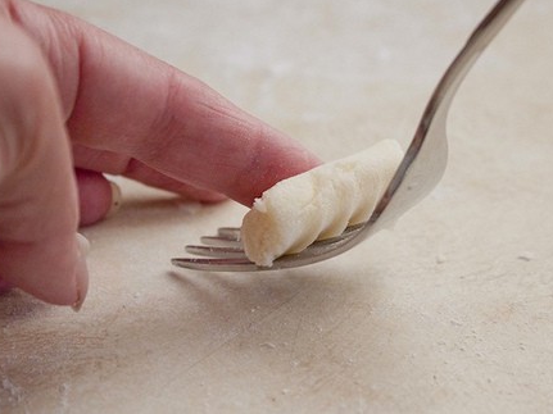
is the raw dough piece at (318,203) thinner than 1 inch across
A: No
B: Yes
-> B
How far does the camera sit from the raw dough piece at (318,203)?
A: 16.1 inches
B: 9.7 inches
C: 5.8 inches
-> B
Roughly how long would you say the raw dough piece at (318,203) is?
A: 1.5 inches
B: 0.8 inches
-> A
